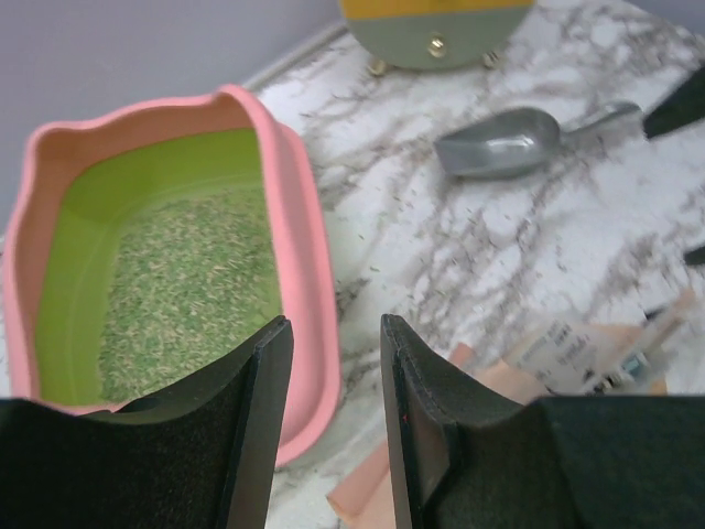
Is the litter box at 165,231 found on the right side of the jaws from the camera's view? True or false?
false

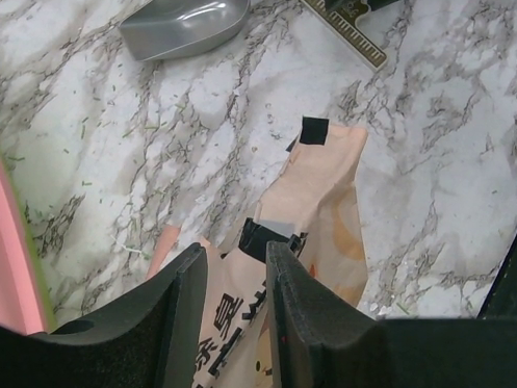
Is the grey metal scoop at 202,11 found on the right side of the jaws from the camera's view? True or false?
false

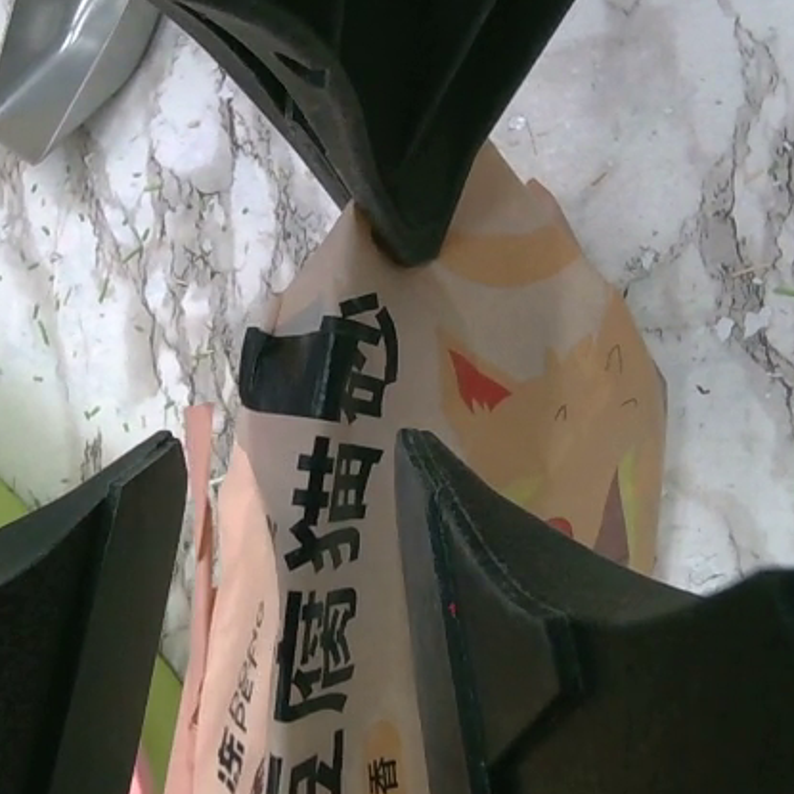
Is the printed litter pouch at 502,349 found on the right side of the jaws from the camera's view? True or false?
true

